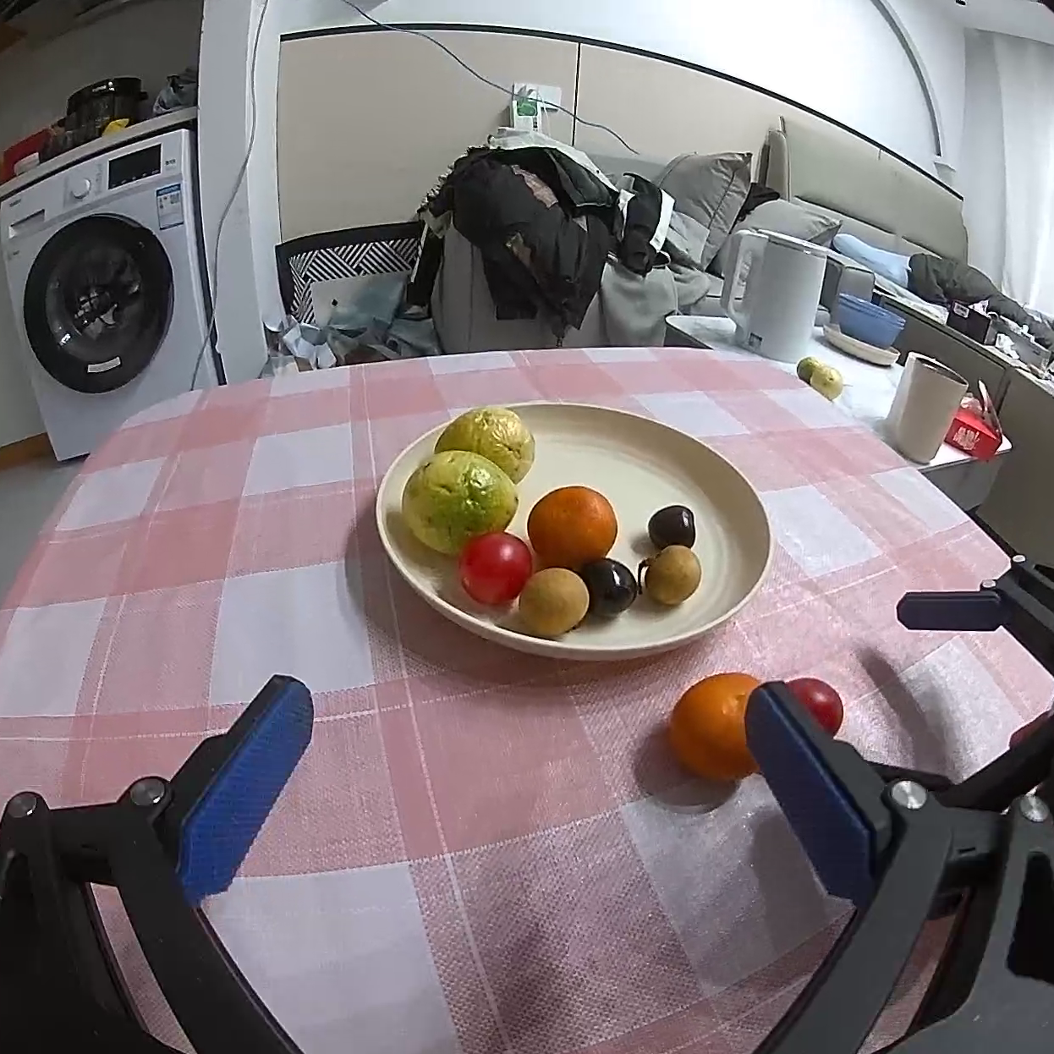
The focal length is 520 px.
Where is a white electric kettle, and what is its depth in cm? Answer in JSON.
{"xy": [775, 322], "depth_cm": 78.1}
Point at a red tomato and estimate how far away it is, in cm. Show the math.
Pixel: (492, 567)
Endpoints: (458, 568), (532, 568)
Size in the image = 532 − 458 = 74 px
Physical size ≈ 3.0 cm
Distance = focal length × physical size / size in the image = 520 × 3.0 / 74 = 21.1 cm
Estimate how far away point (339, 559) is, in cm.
25.0
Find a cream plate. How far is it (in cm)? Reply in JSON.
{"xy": [643, 463], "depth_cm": 32.0}
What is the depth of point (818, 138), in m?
1.53
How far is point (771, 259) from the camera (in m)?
0.73
